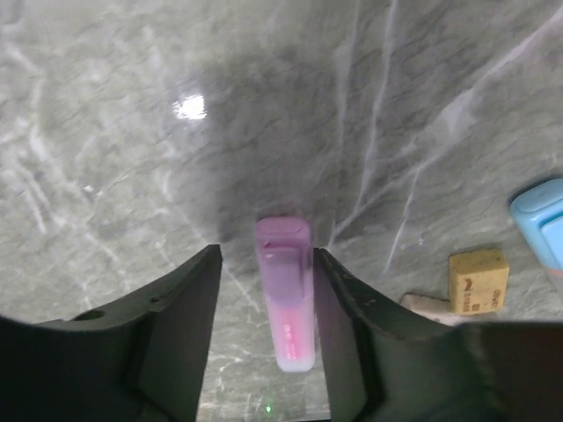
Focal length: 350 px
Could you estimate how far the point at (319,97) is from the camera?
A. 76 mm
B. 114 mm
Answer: B
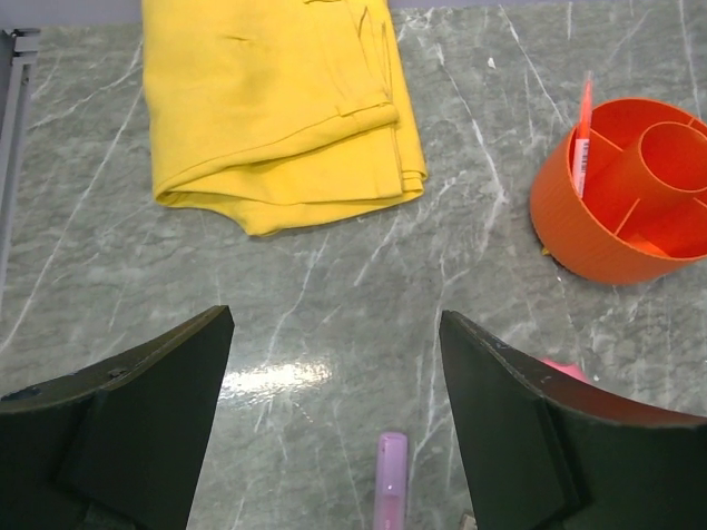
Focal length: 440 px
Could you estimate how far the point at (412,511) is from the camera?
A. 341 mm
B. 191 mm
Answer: A
